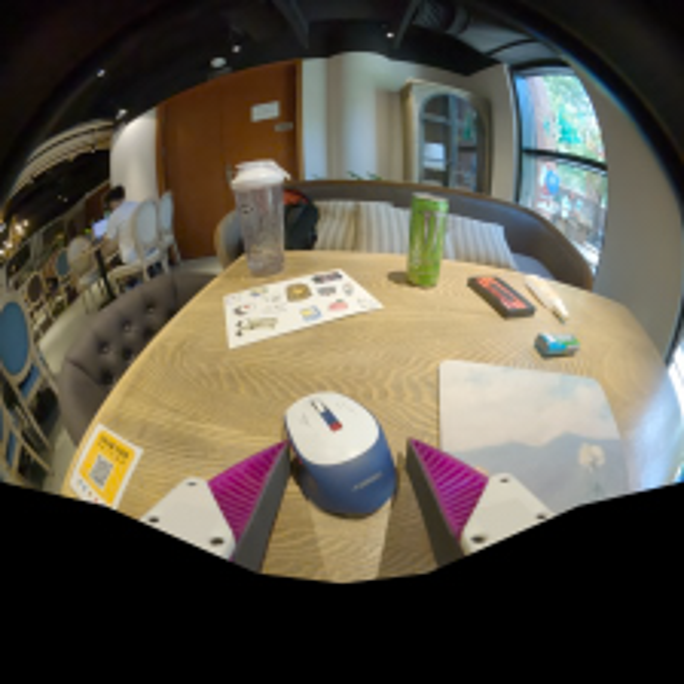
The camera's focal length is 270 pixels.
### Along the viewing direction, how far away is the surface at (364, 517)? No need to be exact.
16 centimeters

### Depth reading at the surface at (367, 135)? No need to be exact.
216 centimeters

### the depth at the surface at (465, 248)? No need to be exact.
109 centimeters

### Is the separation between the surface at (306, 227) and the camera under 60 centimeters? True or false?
false

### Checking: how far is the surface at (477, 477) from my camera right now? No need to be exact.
10 centimeters

